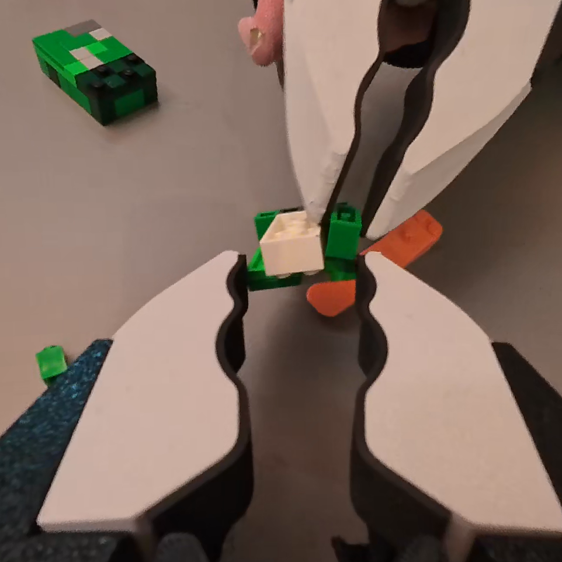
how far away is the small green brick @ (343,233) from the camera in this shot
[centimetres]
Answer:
12.6 centimetres
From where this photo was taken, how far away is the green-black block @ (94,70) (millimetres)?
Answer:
219 millimetres
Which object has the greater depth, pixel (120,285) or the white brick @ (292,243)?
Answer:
Pixel (120,285)
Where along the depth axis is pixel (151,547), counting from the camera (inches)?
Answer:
2.5 inches
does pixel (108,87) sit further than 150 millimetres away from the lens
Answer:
Yes
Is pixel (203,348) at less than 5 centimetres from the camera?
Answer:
No
